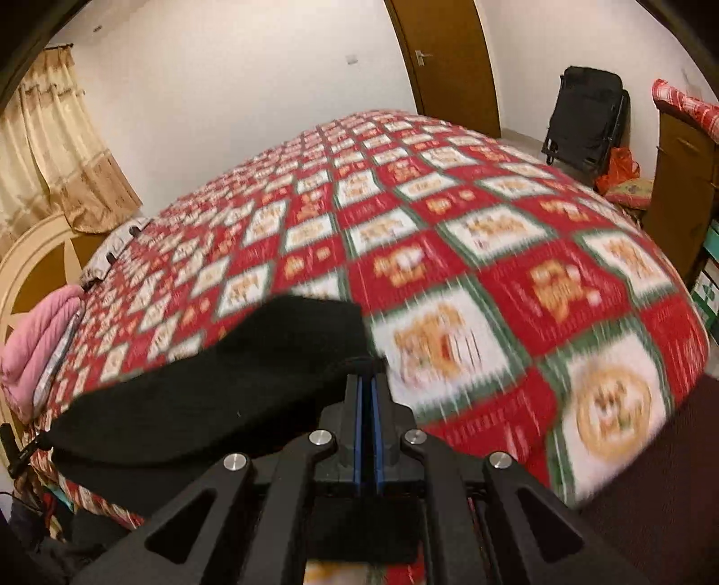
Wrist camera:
<question>Is the point at (223,328) or the quilt near (517,279) the nearer one? Return JSON.</question>
<answer>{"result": "quilt near (517,279)"}</answer>
<question>Is the point at (258,204) or the point at (333,230) the nearer one? Return JSON.</question>
<answer>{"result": "point at (333,230)"}</answer>
<question>Is the point at (141,240) or the point at (226,112) the nearer one? Return JSON.</question>
<answer>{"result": "point at (141,240)"}</answer>
<question>Is the point at (442,302) or the point at (158,364) the nearer one? Return JSON.</question>
<answer>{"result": "point at (442,302)"}</answer>
<question>From the point at (333,230), how far is the quilt near (517,279) in cm? Return JSON.</question>
<answer>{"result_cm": 27.3}</answer>
<question>Quick check: how far is the point at (442,302) from the point at (141,240) in cm? Return JSON.</question>
<answer>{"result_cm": 140.1}</answer>
